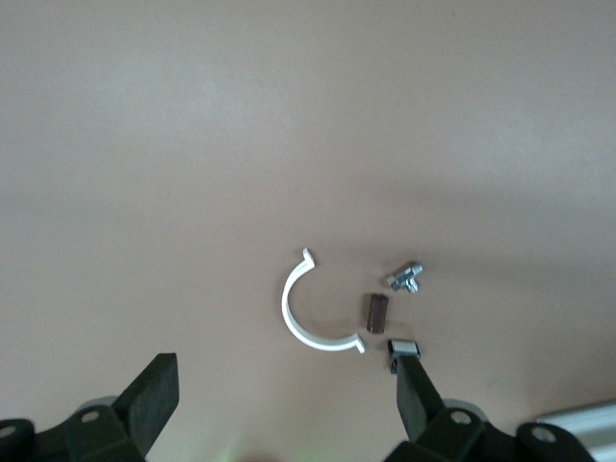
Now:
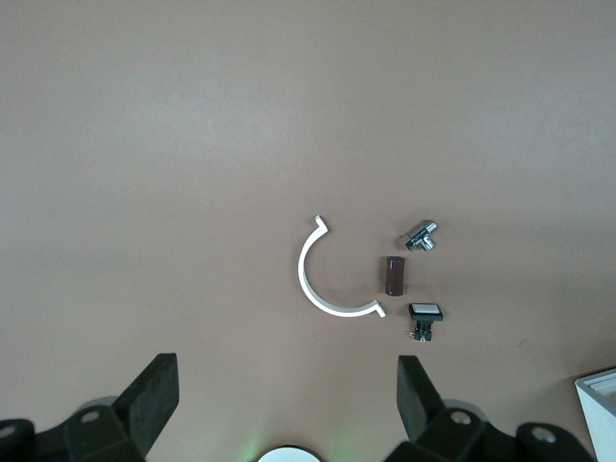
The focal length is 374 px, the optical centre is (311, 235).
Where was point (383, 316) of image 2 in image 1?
[362, 351]
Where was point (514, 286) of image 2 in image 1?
[491, 329]
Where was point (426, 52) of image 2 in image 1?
[430, 95]
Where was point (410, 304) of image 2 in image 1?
[389, 340]
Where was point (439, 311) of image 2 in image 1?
[417, 349]
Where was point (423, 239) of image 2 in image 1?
[408, 280]
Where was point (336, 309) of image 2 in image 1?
[316, 341]
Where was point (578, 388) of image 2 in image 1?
hidden
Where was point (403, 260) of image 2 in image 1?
[387, 299]
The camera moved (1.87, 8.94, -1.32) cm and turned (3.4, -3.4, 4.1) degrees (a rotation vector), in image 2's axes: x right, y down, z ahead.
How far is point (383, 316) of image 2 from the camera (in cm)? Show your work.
Same point in image 1: (362, 351)
Lens distortion: small
Without the rotation = (362, 351) rotated by (-3.4, 3.4, -4.1) degrees = (395, 372)
Shift in y = 372 − 316 = 56 px
Pixels from centre = 372 − 235 = 137 px
Depth = (focal length × move down − pixels from centre × move ahead) / shift = (374 × 8.94 − 137 × (-1.32)) / 56 = (3343.56 − (-180.84)) / 56 = 3524.4 / 56 = 62.9 cm
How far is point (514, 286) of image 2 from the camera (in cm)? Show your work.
Same point in image 1: (491, 329)
Lens distortion: small
Without the rotation = (491, 329) rotated by (-3.4, 3.4, -4.1) degrees = (530, 342)
Shift in y = 342 − 286 = 56 px
Pixels from centre = 342 − 235 = 107 px
Depth = (focal length × move down − pixels from centre × move ahead) / shift = (374 × 8.94 − 107 × (-1.32)) / 56 = (3343.56 − (-141.24)) / 56 = 3484.8 / 56 = 62.2 cm
